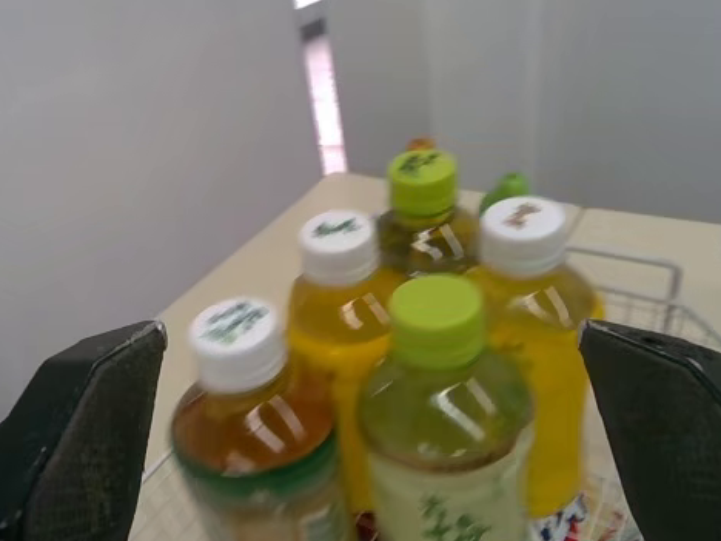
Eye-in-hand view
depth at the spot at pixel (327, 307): 9.5 inches
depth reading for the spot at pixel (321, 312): 9.5 inches
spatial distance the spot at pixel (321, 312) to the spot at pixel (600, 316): 4.4 inches
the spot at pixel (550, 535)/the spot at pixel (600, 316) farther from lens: the spot at pixel (550, 535)
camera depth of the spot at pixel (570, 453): 10.6 inches
